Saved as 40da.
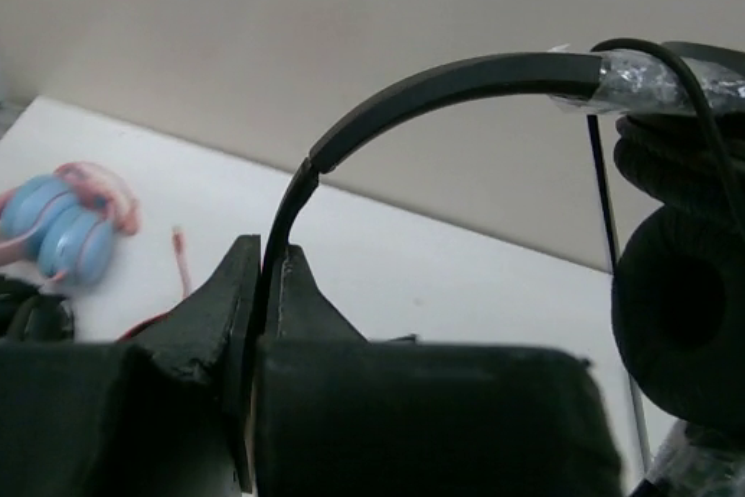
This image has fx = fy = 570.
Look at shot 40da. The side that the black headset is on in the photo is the right.
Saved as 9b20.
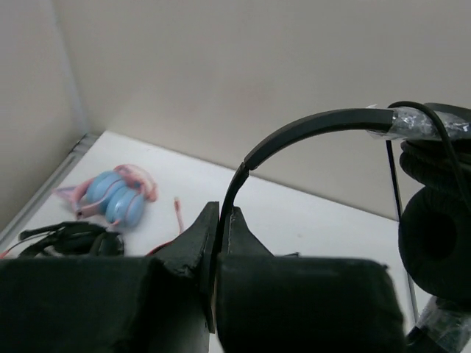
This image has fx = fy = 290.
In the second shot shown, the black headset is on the right.
